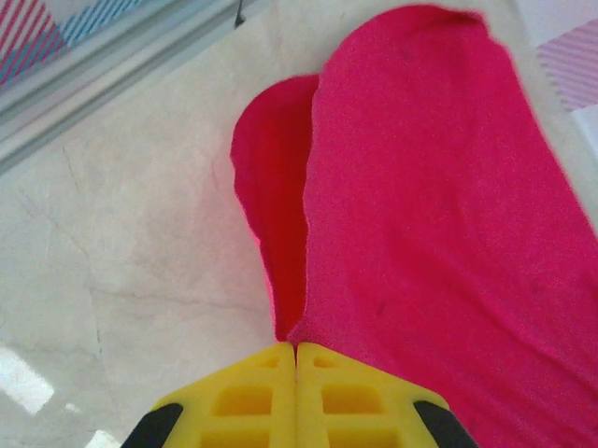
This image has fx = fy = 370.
What is the distance between the camera and the point at [192, 238]?
11.5 inches.
What is the distance between the camera and the point at [404, 89]?
13.5 inches.
What is the distance between the camera and the point at [525, 212]?
15.6 inches.
What is the distance between the camera and the point at [469, 346]?
14.4 inches.
What is the distance between the camera and the point at [380, 358]?
12.7 inches.
